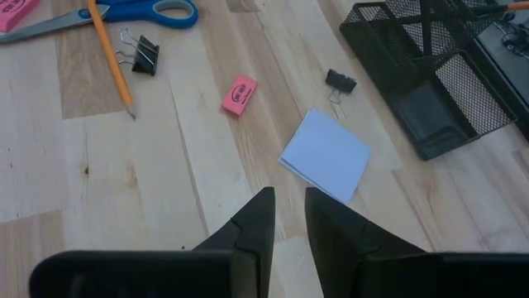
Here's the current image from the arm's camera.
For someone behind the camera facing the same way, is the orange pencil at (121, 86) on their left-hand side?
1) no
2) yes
2
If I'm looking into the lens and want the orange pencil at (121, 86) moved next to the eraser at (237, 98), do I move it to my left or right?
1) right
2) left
2
